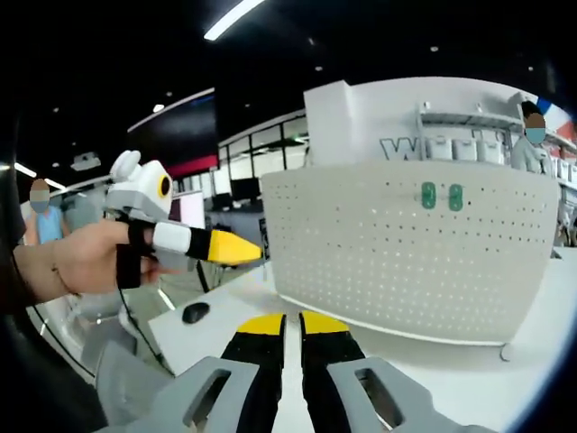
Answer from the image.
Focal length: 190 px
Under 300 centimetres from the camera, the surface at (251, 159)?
Nope

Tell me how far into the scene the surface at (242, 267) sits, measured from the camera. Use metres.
2.626 metres

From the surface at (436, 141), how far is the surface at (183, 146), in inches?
84.6 inches

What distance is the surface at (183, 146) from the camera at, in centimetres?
62.8 centimetres

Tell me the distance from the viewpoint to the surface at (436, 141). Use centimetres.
141.6 centimetres

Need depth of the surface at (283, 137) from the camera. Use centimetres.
391.1 centimetres

